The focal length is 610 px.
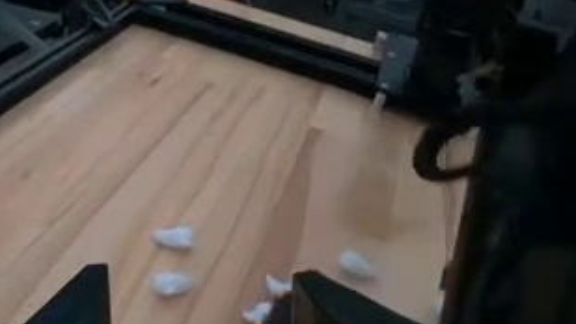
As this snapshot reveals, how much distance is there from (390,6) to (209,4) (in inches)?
98.68

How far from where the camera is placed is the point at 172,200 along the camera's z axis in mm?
463

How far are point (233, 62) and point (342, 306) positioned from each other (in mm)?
650

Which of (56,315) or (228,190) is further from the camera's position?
(228,190)

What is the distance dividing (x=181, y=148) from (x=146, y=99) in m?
0.088

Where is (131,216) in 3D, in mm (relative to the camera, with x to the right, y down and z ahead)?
(-115, 40, 431)

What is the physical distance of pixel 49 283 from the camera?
1.158 feet

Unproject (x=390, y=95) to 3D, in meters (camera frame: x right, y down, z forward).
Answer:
(0.111, -0.074, 0.720)

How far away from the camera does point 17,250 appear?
369 millimetres

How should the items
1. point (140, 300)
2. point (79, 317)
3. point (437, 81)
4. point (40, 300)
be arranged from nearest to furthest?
point (79, 317) → point (40, 300) → point (140, 300) → point (437, 81)

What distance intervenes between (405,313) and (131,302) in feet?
0.625

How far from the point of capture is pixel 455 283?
0.234 m

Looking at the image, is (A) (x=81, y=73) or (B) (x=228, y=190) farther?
(A) (x=81, y=73)

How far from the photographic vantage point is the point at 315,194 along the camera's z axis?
52.9 centimetres

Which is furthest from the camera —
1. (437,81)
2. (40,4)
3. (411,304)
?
(40,4)

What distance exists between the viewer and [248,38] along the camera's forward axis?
75.4 cm

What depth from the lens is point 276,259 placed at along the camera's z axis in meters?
0.440

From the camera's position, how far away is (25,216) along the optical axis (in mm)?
397

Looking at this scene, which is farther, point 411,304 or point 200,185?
point 200,185

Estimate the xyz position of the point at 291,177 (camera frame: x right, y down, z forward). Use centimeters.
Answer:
(0.1, 1.4, 53.9)

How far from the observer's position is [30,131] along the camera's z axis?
48.8 cm

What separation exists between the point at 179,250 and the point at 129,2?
44.2 cm

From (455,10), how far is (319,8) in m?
2.851
